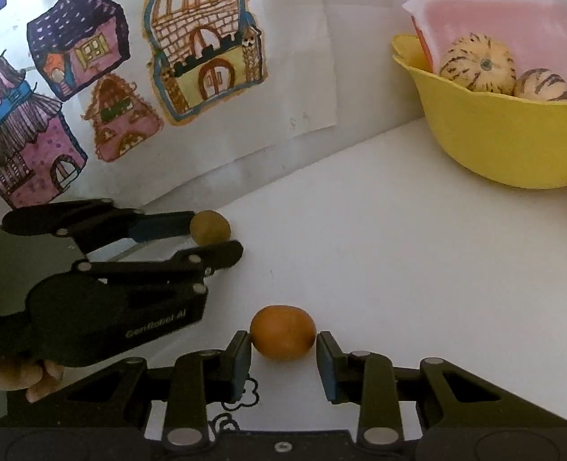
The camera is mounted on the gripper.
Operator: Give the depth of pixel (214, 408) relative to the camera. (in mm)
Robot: 157
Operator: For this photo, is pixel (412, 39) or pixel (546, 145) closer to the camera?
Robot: pixel (546, 145)
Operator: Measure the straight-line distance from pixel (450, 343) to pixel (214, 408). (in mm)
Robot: 132
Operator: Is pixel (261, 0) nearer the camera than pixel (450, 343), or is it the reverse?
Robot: pixel (450, 343)
